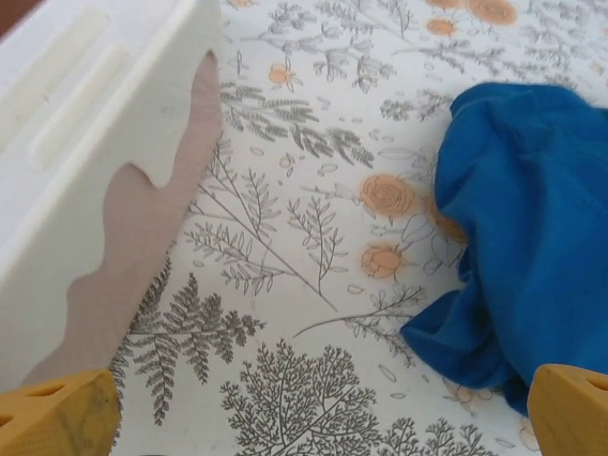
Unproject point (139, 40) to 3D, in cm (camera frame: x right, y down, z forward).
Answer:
(-5.2, -6.0, 13.5)

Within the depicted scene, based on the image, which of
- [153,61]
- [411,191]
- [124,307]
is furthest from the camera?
[411,191]

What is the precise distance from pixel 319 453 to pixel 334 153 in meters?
0.148

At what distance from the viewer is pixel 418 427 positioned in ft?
0.540

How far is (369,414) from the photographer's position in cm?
16.6

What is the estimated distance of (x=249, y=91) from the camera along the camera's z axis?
0.823 feet

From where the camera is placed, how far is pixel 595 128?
0.704ft

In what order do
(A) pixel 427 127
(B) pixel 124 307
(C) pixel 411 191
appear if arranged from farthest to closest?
1. (A) pixel 427 127
2. (C) pixel 411 191
3. (B) pixel 124 307

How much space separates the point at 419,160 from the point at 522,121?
0.186ft

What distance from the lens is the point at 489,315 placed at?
16.1 centimetres

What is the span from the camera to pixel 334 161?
0.755 ft

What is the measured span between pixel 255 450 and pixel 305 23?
263mm

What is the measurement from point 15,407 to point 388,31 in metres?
0.300

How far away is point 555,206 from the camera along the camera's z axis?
160 millimetres

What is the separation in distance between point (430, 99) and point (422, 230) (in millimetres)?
99

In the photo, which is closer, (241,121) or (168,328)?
(168,328)

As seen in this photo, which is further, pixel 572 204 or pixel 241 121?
pixel 241 121

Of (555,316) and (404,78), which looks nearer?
(555,316)

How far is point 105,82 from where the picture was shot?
124 mm

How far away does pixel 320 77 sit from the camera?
26.4cm

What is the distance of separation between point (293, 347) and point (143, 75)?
0.116 meters

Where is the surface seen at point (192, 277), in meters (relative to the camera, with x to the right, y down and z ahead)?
(-0.050, 0.022, 0.188)

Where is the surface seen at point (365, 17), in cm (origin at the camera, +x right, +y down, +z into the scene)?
(4.4, -15.1, 30.2)
